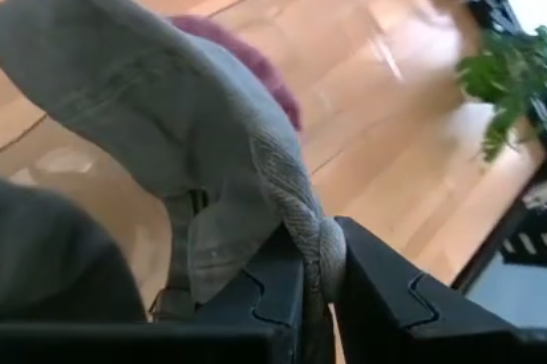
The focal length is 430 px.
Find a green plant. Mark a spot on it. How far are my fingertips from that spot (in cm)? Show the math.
Where the fingertips would meet: pixel (302, 237), depth ≈ 11.0 cm
Green plant: pixel (519, 69), depth ≈ 54.5 cm
Ahead = object depth - fingertip depth = 54.5 - 11.0 = 43.5 cm
Right of the fingertips ≈ 31.8 cm
Down from the fingertips ≈ -13.7 cm
Distance = √(ahead² + right² + down²) = √(43.5² + 31.8² + (-13.7)²) = 55.6 cm
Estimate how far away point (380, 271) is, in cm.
7.4
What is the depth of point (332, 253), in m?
0.083
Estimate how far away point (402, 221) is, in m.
0.568
